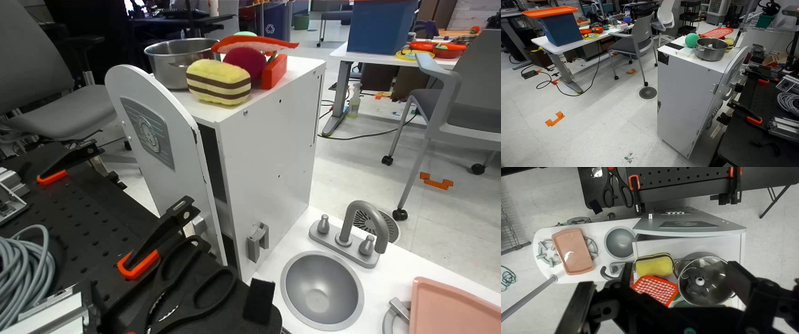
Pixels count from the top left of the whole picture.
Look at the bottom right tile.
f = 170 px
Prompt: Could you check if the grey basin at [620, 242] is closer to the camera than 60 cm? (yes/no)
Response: No

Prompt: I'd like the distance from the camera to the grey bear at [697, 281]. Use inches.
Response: It's 15.0 in away.

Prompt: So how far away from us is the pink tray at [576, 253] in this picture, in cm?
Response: 82.8 cm from the camera.

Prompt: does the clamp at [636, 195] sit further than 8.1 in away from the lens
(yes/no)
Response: Yes

